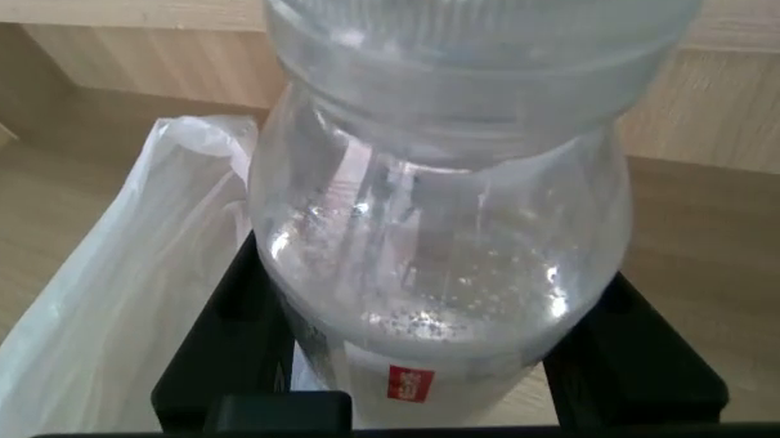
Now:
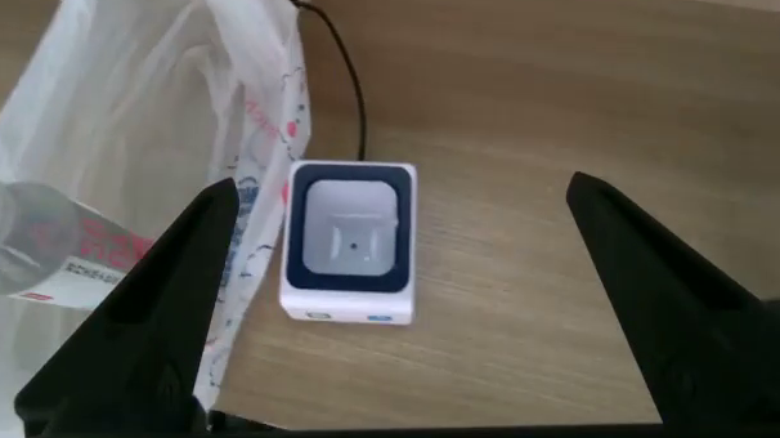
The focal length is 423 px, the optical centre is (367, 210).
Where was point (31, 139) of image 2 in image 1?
[78, 280]
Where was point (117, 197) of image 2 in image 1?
[150, 321]
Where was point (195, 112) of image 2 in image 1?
[222, 254]
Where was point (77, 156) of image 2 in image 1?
[123, 288]
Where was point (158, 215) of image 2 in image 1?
[177, 339]
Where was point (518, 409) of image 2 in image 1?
out of view
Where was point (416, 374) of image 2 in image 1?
out of view
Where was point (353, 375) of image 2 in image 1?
out of view
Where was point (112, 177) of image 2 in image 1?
[149, 304]
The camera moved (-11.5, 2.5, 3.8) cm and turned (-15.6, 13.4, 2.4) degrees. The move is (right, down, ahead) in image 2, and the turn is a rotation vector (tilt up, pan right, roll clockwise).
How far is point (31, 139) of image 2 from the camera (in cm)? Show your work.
Match in image 1: (78, 280)
Lens distortion: small
Without the rotation = (78, 280) rotated by (15.6, -13.4, -2.4) degrees = (-91, 183)
Shift in x = -91 - 31 = -122 px
Pixels from centre = -91 - 367 = -458 px
Depth = (focal length · move right - pixels from centre · move ahead) / shift = (423 · (-11.5) - (-458) · 3.8) / (-122) = (-4864.5 - (-1740.4)) / (-122) = -3124.1 / (-122) = 25.6 cm
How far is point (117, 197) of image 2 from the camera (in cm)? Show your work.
Match in image 1: (150, 321)
Lens distortion: small
Without the rotation = (150, 321) rotated by (15.6, -13.4, -2.4) degrees = (21, 223)
Shift in x = 21 - 117 = -96 px
Pixels from centre = 21 - 367 = -346 px
Depth = (focal length · move right - pixels from centre · move ahead) / shift = (423 · (-11.5) - (-346) · 3.8) / (-96) = (-4864.5 - (-1314.8)) / (-96) = -3549.7 / (-96) = 37.0 cm
